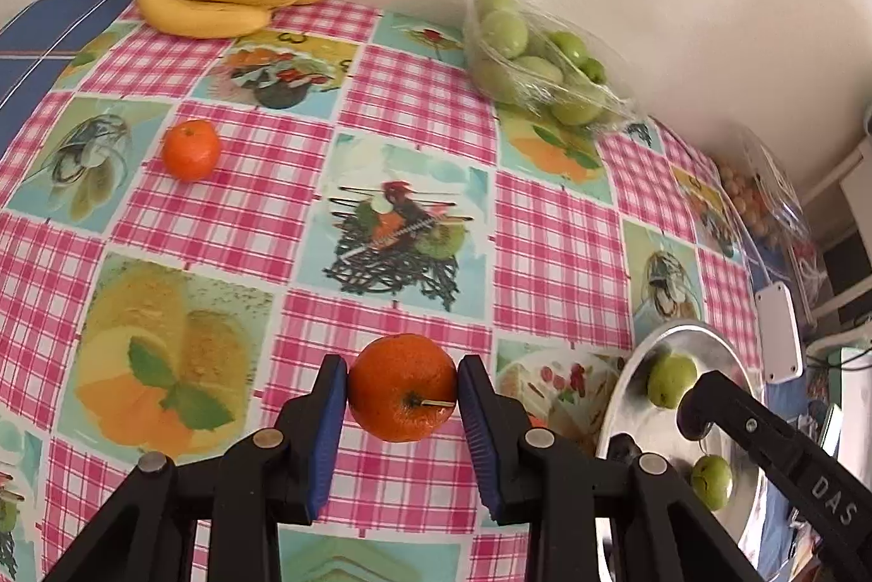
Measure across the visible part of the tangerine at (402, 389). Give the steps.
Actual size ≈ 3.5 cm
Endpoints: (402, 333), (402, 441)
Size in pixels = 441 - 333 = 108 px
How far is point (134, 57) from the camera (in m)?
0.256
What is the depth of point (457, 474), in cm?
18.8
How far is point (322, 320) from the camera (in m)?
0.208
